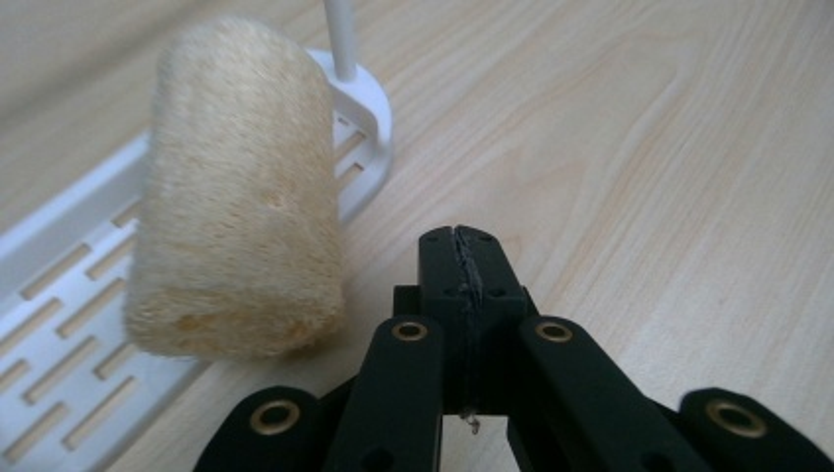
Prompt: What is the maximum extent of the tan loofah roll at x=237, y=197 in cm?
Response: 8.8

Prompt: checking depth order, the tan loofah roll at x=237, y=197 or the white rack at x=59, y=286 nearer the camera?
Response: tan loofah roll

